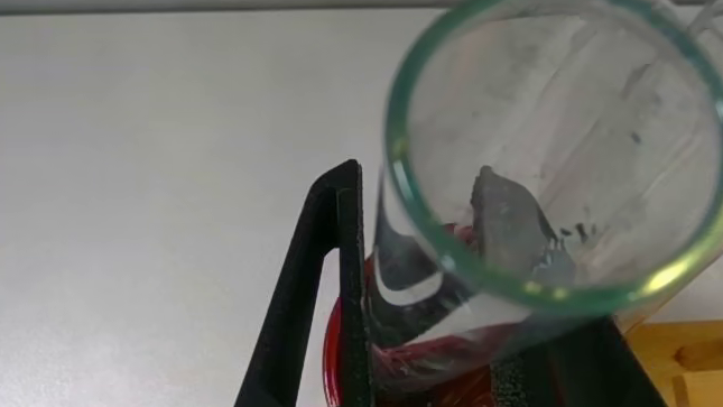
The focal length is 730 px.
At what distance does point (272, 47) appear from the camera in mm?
337

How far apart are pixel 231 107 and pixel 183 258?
7.3cm

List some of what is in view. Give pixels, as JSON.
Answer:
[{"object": "blue tube", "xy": [544, 182]}]

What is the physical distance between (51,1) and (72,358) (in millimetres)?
167

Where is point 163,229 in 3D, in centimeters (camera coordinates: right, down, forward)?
(-8.3, 1.1, 30.1)

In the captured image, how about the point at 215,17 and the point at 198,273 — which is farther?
the point at 215,17

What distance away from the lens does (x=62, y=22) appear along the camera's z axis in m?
0.339

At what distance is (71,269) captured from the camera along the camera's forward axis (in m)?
0.293

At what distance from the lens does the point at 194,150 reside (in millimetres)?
316

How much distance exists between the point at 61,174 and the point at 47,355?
78 mm

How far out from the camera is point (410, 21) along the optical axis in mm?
345

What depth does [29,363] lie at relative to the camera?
278mm

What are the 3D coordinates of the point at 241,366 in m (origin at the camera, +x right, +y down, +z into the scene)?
(-0.047, 0.063, 0.280)

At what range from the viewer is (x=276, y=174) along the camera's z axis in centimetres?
31.3

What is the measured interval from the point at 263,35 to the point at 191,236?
0.104 meters

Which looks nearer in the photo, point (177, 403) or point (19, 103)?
point (177, 403)

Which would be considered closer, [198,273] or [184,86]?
[198,273]

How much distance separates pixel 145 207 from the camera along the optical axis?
11.99 inches
